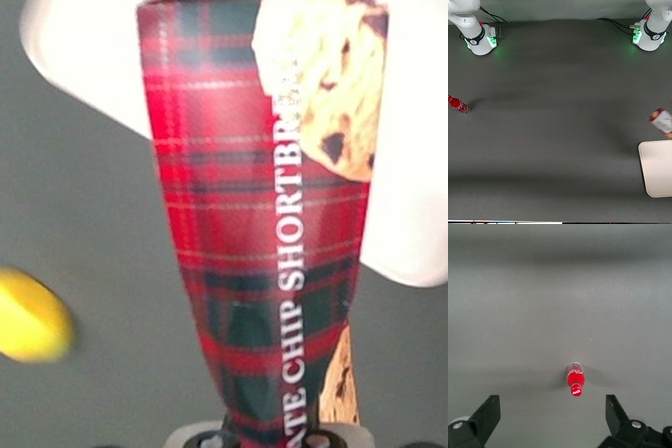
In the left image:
Going straight from the hanging box located at (260, 235) to point (241, 416) covers 38 mm.
Of point (200, 357) and point (235, 74), the camera is closer to point (235, 74).
The segment joining point (176, 383) and point (28, 379) has a length of 132 mm.
Looking through the camera, point (28, 379) is about 542 mm away.
The distance separating point (65, 247) and point (235, 74) is roughly 436 mm.
Seen from the camera, the hanging box located at (260, 235) lies at a depth of 99 mm.
Relative to the camera, point (176, 420) sits at a depth of 509 mm.
